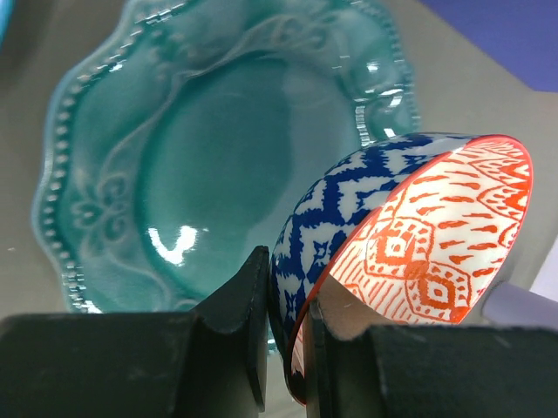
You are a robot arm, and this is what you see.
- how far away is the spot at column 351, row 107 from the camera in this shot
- ~18.9 centimeters
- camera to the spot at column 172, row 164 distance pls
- ~14.6 centimeters
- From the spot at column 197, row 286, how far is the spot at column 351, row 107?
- ~12.8 centimeters
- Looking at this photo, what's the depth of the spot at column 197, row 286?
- ~17.7 centimeters
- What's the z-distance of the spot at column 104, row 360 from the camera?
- ~3.2 centimeters
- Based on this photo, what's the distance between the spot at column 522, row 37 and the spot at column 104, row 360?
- ~27.5 centimeters
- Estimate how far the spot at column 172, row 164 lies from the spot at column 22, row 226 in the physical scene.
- ~6.2 centimeters
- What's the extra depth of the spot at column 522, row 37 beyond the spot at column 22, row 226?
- ~8.1 centimeters
